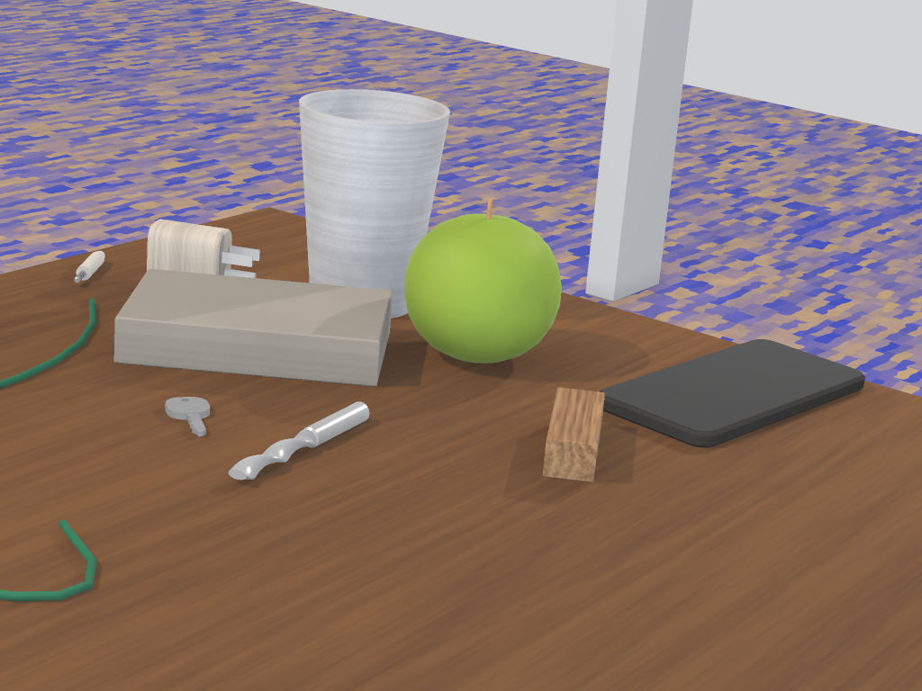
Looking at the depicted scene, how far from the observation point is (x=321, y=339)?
958 millimetres

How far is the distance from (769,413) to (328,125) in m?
0.280

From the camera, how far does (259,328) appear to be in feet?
3.148

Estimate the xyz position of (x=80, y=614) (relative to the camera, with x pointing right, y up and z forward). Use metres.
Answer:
(-0.143, -0.101, 0.715)

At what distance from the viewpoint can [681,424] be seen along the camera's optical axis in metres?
0.928

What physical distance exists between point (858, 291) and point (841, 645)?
3.325 m

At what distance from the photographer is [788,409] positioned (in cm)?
96.6

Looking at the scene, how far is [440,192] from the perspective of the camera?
4.479 meters

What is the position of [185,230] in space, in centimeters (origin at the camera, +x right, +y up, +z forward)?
(-15.5, 6.4, 107.2)

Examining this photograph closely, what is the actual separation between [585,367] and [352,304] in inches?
5.07

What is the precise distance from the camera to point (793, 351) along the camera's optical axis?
1046mm

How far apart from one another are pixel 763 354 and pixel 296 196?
11.033ft

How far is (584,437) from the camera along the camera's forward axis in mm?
872

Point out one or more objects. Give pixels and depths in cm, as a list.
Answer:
- charger [196,249]: 106.9 cm
- plug [89,266]: 108.9 cm

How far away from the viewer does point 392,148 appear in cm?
102.1

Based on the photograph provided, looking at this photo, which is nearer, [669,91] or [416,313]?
[416,313]

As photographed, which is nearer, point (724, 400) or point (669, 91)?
point (724, 400)

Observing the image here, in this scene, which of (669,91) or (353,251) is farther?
(669,91)
